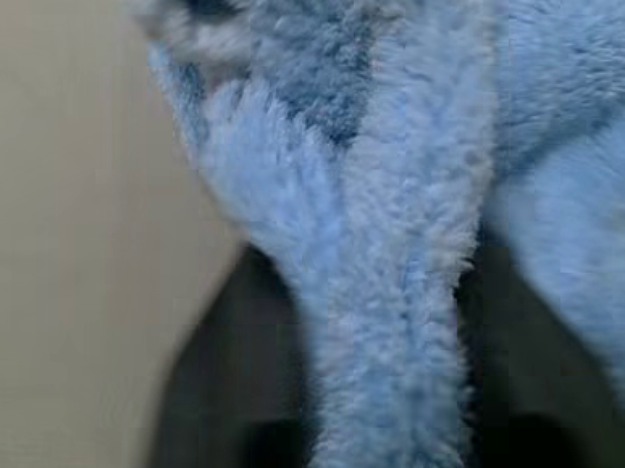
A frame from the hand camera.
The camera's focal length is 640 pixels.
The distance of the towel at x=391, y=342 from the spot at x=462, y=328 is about 0.8 cm.
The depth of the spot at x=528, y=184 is 8.8 cm.
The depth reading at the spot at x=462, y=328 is 6.5 cm.
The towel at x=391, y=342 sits 6.4 cm from the camera.
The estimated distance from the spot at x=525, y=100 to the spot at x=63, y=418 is 8.5 cm.
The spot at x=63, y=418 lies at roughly 10.2 cm from the camera.
